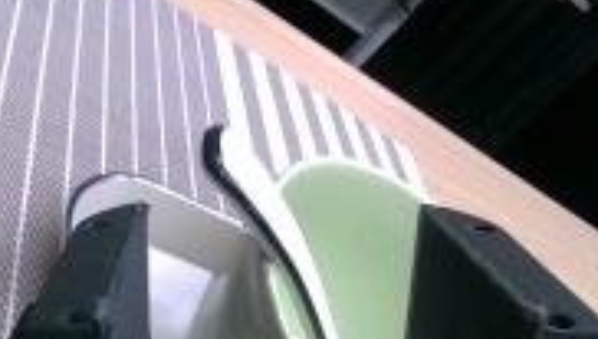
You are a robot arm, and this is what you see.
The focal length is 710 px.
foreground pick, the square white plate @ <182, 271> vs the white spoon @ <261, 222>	The white spoon
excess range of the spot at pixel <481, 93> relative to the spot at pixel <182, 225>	247 centimeters
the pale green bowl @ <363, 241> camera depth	21 centimeters
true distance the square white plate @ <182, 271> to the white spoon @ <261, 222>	10 centimeters
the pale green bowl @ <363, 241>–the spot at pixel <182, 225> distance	6 centimeters
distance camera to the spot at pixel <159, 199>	22 centimeters
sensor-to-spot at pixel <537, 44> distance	258 centimeters
